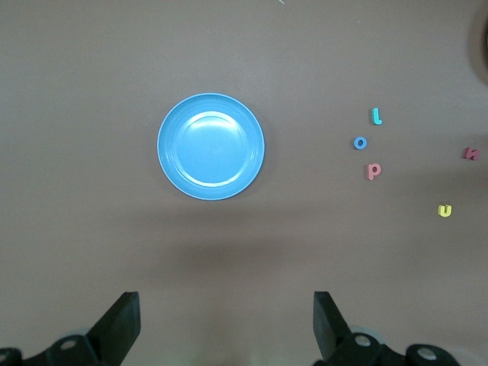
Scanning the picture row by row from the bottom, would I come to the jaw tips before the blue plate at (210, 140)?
yes
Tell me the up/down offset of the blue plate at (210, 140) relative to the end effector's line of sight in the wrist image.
up 11.3 cm
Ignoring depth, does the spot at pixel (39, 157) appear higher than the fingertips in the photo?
yes
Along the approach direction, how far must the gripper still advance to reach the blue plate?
40.8 cm
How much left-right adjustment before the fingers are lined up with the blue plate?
left 5.8 cm
